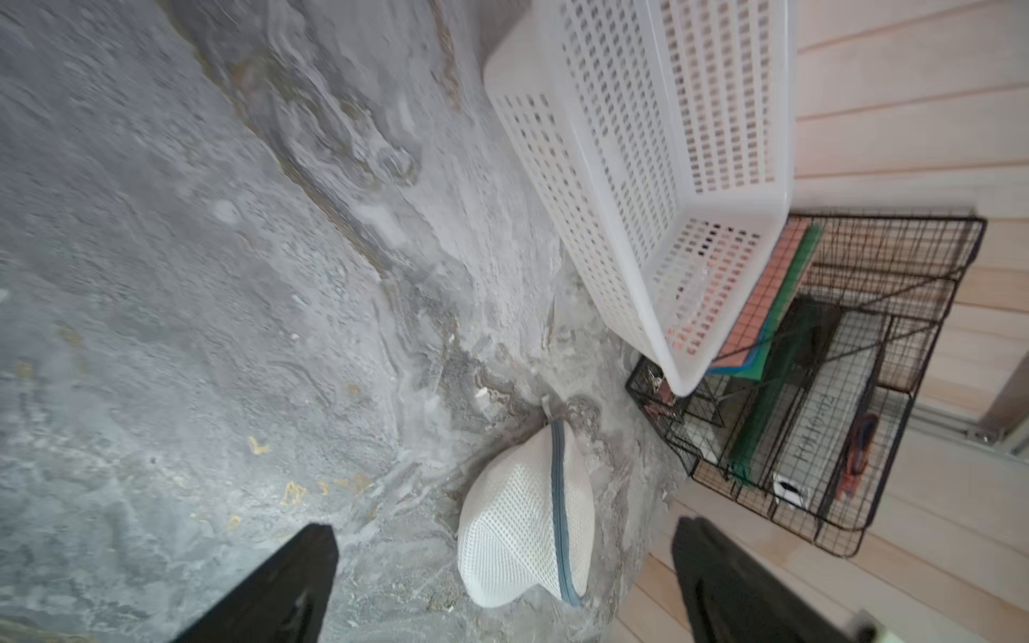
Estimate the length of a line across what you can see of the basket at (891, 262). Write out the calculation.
Physical span ≈ 49.7 cm
Edge pixels: (731, 498), (843, 211)
Span in pixels = sqrt((843 - 731)^2 + (498 - 211)^2) = 308 px
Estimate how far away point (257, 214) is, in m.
0.190
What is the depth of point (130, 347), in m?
0.172
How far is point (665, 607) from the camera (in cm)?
68.7
